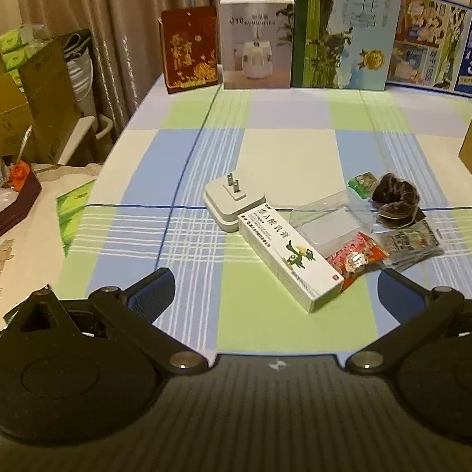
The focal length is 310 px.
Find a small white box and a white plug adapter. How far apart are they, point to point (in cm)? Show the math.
Small white box: at (311, 279), depth ≈ 27.8 cm
White plug adapter: at (235, 193), depth ≈ 35.0 cm
Offset in the image plane ≈ 11.2 cm
Depth offset = 35.0 - 27.8 = 7.2 cm
Distance = √(offset in the image plane² + depth offset²) = √(11.2² + 7.2²) = 13.3 cm
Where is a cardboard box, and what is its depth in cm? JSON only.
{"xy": [46, 105], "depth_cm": 86.6}
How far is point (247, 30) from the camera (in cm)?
51.2
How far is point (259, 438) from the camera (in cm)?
3.9
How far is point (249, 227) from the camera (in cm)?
32.4
